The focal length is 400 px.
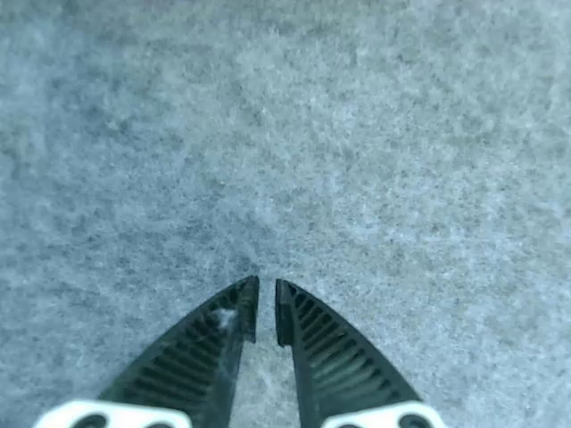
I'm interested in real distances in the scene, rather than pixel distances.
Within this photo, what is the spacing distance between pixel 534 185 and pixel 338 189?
0.073 meters

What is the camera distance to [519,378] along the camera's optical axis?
139mm

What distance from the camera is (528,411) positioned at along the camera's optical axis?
0.452 feet

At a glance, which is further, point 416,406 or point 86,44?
point 86,44

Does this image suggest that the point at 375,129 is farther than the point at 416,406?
Yes

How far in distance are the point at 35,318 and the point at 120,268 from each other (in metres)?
0.029

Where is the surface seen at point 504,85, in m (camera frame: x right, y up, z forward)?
(0.077, 0.048, 0.150)

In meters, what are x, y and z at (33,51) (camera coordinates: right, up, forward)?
(-0.089, 0.055, 0.135)

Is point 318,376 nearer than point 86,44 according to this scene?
Yes

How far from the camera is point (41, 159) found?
131 mm

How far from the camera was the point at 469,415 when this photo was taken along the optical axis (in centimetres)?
13.6

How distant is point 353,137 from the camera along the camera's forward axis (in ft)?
0.466

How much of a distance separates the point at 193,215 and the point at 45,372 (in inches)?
2.56

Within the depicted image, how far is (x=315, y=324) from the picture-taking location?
10.4 cm

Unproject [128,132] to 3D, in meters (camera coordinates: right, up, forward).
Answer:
(-0.056, 0.027, 0.135)

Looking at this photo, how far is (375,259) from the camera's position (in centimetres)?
13.8

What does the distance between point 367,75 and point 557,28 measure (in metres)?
0.080

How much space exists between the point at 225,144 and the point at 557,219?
122 millimetres

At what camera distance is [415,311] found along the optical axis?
13.8cm

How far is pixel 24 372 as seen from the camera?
12.3 cm

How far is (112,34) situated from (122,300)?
9.0 centimetres
